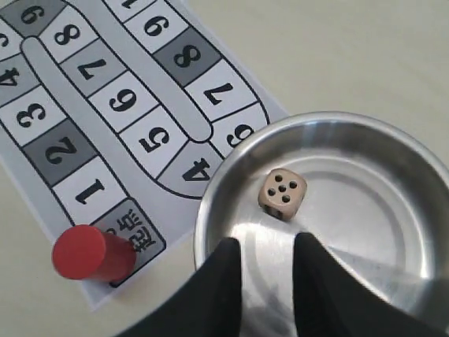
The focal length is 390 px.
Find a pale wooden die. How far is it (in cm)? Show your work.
Pixel: (283, 194)
Opposite edges: (271, 215), (293, 171)
Span in pixels = √((293 − 271)² + (215 − 171)²) = 49 px
Actual span ≈ 3.6 cm
Depth = focal length × actual span / span in pixels = 390 × 3.6 / 49 = 28.7 cm
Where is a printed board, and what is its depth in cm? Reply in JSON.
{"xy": [94, 102], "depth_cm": 34.2}
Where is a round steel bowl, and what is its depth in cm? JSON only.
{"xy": [441, 189], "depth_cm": 26.4}
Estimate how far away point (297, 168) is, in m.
0.31
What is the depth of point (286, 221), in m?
0.30
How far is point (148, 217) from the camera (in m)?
0.30
